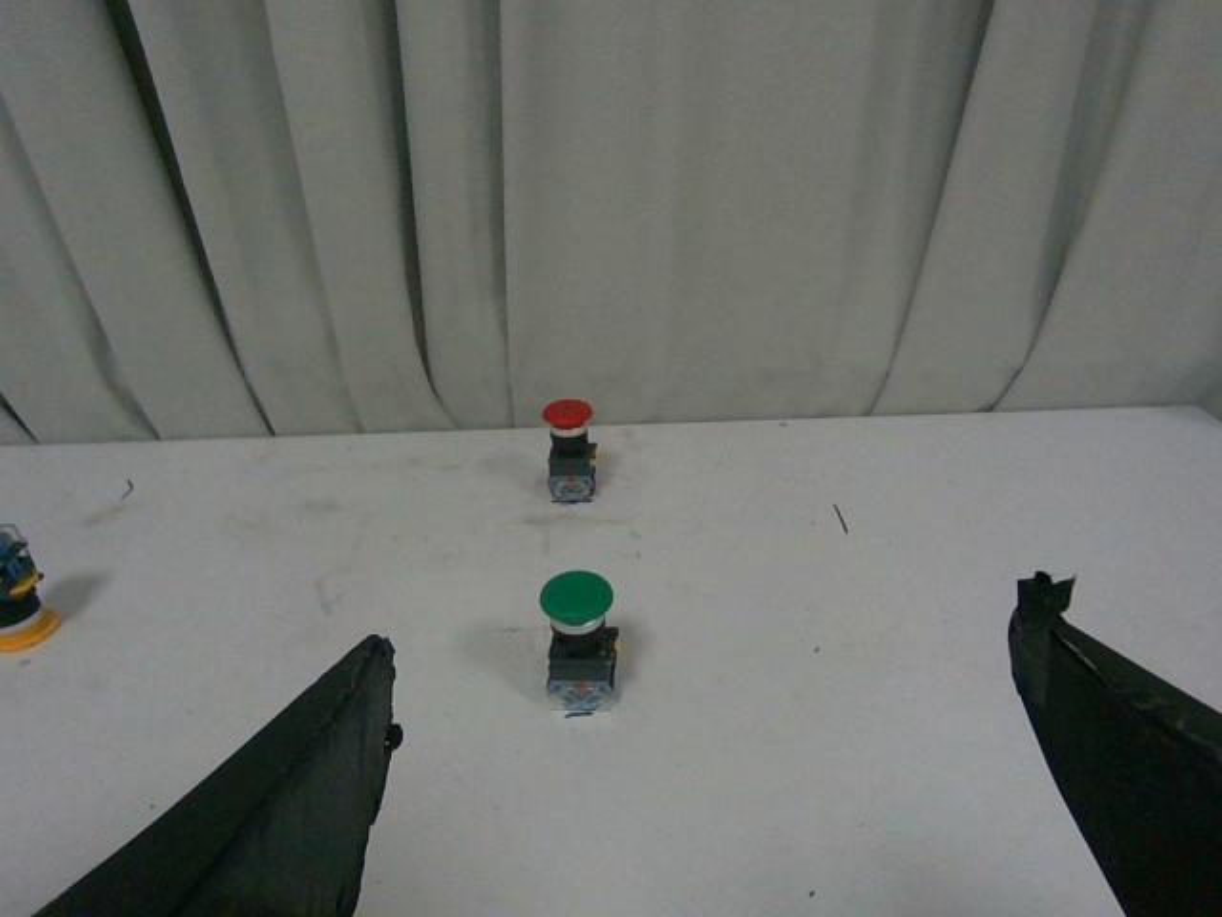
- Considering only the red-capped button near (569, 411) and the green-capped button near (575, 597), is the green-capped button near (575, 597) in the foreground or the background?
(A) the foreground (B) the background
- (A)
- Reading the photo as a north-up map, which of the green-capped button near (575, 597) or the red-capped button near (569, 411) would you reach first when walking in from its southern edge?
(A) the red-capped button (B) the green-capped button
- (B)
